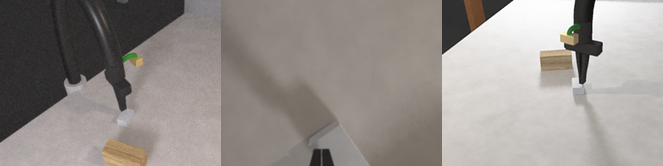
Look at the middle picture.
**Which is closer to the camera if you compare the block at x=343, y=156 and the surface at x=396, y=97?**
block at x=343, y=156

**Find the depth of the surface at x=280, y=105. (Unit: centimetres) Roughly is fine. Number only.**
19

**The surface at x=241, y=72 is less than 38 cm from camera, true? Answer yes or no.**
Yes

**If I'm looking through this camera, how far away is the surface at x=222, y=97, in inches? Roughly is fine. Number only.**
7

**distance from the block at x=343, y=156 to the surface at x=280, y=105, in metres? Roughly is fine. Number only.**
0.08

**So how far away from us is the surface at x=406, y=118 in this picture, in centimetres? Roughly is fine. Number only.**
19

